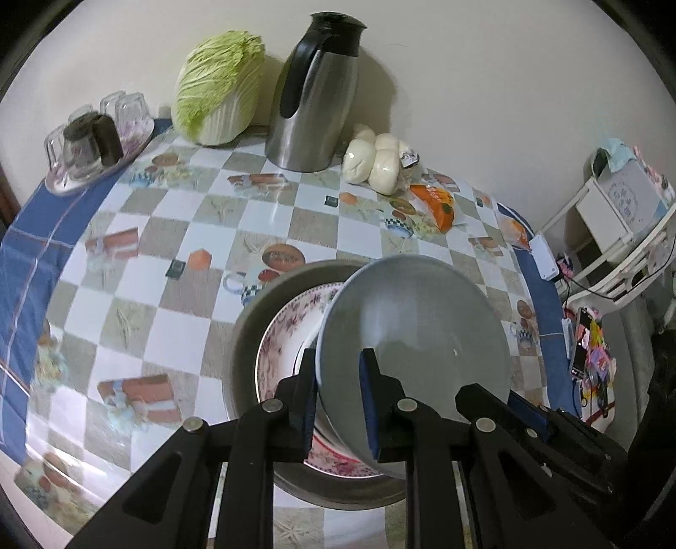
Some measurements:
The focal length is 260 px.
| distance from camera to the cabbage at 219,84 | 26.0 centimeters |
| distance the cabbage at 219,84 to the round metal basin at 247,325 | 35.0 centimeters |
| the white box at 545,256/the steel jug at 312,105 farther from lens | the white box |
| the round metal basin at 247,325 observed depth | 20.6 centimeters |
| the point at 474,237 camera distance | 46.7 centimeters |
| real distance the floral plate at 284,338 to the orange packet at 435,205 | 35.1 centimeters |
